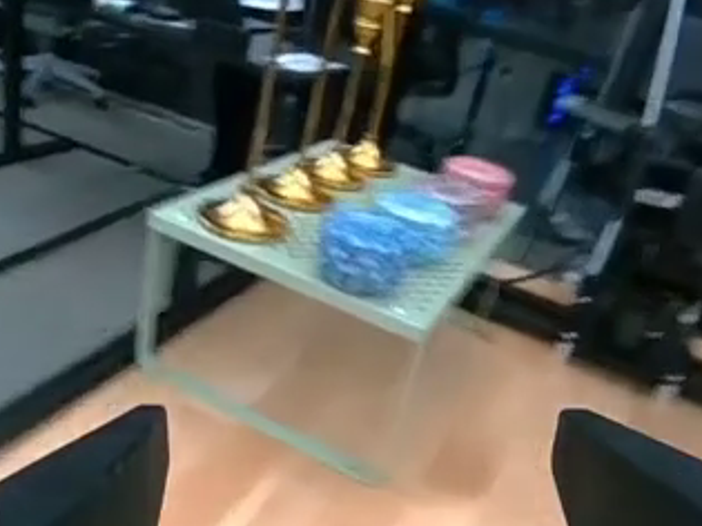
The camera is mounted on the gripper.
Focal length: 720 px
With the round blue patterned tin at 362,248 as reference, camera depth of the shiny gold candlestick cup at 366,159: farther.
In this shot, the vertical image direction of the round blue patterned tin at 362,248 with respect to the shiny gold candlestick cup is down.
